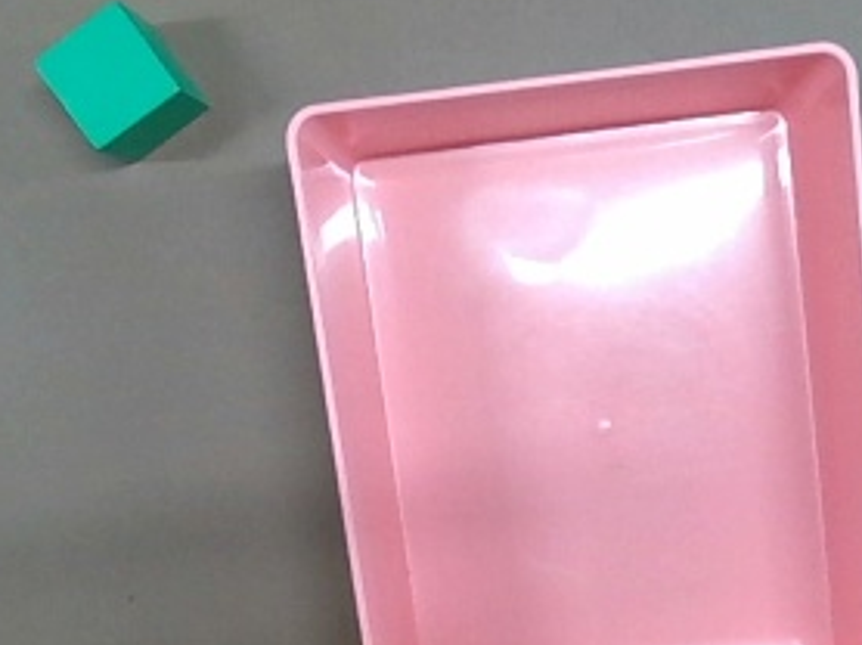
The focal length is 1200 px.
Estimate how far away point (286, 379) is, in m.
0.616
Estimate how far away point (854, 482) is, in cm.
56.6
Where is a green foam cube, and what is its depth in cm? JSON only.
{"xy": [110, 69], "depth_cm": 54.1}
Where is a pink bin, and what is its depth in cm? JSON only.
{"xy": [599, 333], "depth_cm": 61.2}
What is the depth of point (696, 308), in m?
0.610
